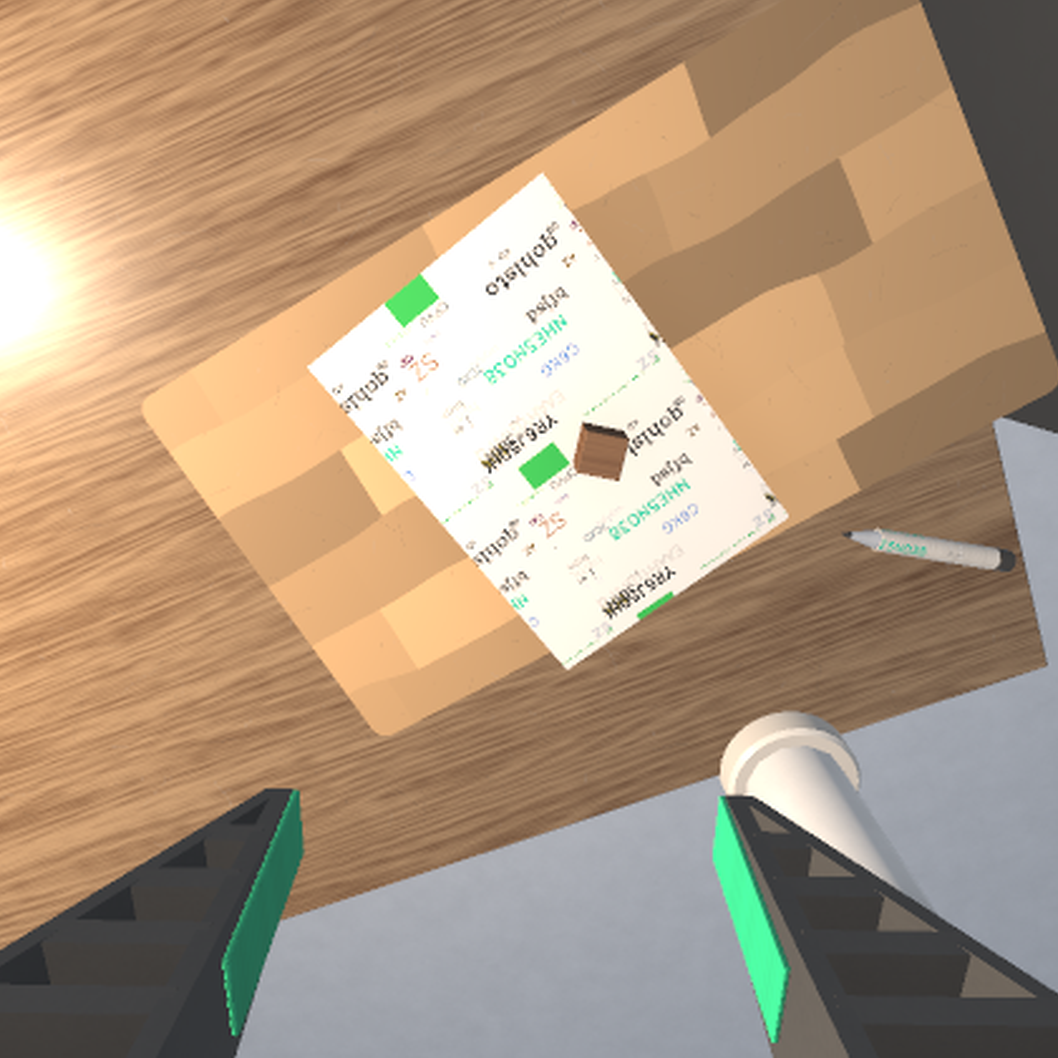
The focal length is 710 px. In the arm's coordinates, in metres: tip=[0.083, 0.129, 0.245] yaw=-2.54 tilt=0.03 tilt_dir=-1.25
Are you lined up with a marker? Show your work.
Marker: pixel (935, 550)
Where the gripper would land: (511, 429)
Offset right in the image ≈ 0.266 m
Offset up in the image ≈ -0.077 m
Image right, in the arm's axes = (cos(yaw), sin(yaw)) = (cos(-2.54), sin(-2.54)) = (-0.824, -0.566)
Image up, in the arm's axes = (-sin(yaw), cos(yaw)) = (0.566, -0.824)
Move = offset right * image right + offset up * image up = 0.266 * (-0.824, -0.566) + (-0.077) * (0.566, -0.824) = (-0.263, -0.087) m
Target = tip + move = (0.083, 0.129) + (-0.263, -0.087) = (-0.180, 0.042) m
Distance to move = sqrt((-0.263)^2 + (-0.087)^2) = 0.277 m
Lined up (within 0.02 m)? 0.277 >= 0.02, so no
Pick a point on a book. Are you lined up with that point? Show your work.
Book: pixel (515, 411)
Where the gripper would land: (511, 429)
Offset right in the image ≈ 0.002 m
Offset up in the image ≈ 0.011 m
Image right, in the arm's axes = (cos(yaw), sin(yaw)) = (cos(-2.54), sin(-2.54)) = (-0.824, -0.566)
Image up, in the arm's axes = (-sin(yaw), cos(yaw)) = (0.566, -0.824)
Move = offset right * image right + offset up * image up = 0.002 * (-0.824, -0.566) + 0.011 * (0.566, -0.824) = (0.005, -0.010) m
Target = tip + move = (0.083, 0.129) + (0.005, -0.010) = (0.088, 0.119) m
Distance to move = sqrt(0.005^2 + (-0.010)^2) = 0.011 m
Lined up (within 0.02 m)? 0.011 < 0.02, so yes
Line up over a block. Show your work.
Block: pixel (600, 452)
Where the gripper would land: (511, 429)
Offset right in the image ≈ 0.049 m
Offset up in the image ≈ -0.007 m
Image right, in the arm's axes = (cos(yaw), sin(yaw)) = (cos(-2.54), sin(-2.54)) = (-0.824, -0.566)
Image up, in the arm's axes = (-sin(yaw), cos(yaw)) = (0.566, -0.824)
Move = offset right * image right + offset up * image up = 0.049 * (-0.824, -0.566) + (-0.007) * (0.566, -0.824) = (-0.044, -0.022) m
Target = tip + move = (0.083, 0.129) + (-0.044, -0.022) = (0.039, 0.107) m
Distance to move = sqrt((-0.044)^2 + (-0.022)^2) = 0.049 m
Lined up to begin with (within 0.02 m)? 0.049 >= 0.02, so no
